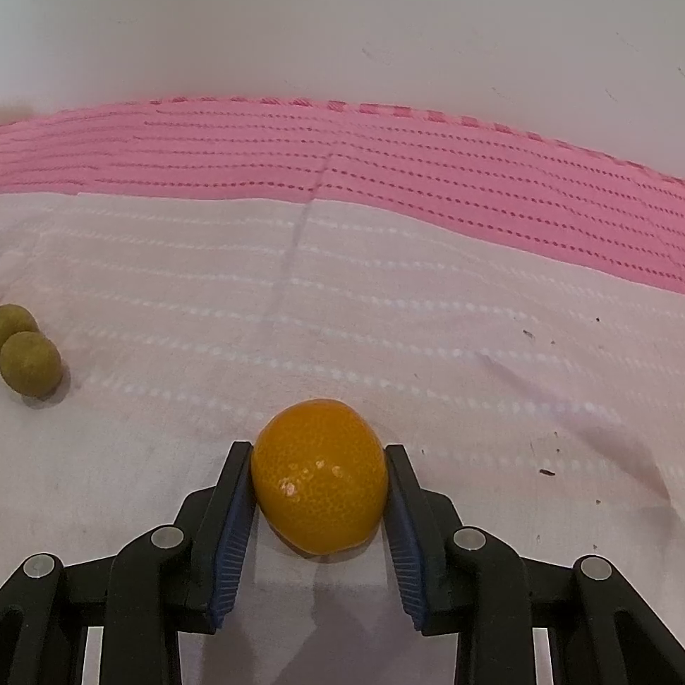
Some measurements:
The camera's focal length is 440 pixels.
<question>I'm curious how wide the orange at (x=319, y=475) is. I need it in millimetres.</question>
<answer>roughly 34 millimetres</answer>
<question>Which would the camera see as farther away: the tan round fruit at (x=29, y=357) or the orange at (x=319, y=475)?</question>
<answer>the tan round fruit</answer>
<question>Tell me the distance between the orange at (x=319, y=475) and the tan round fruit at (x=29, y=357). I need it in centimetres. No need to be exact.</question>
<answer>roughly 11 centimetres</answer>
